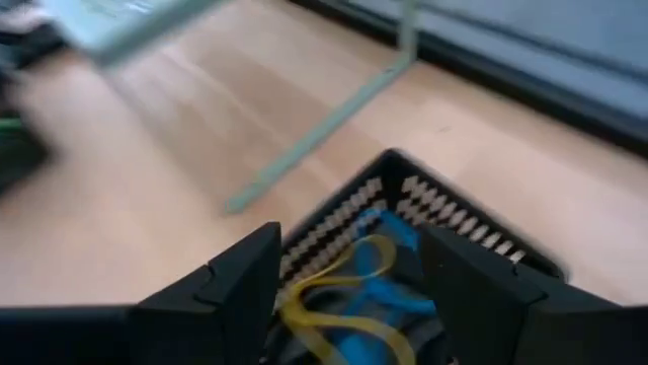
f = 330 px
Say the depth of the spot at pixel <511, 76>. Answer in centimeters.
27.4
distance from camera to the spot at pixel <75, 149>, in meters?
0.333
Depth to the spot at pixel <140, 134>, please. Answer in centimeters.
33.0
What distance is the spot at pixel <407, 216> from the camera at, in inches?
8.7
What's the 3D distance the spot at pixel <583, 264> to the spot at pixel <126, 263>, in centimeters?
31.9
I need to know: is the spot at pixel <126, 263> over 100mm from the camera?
Yes.
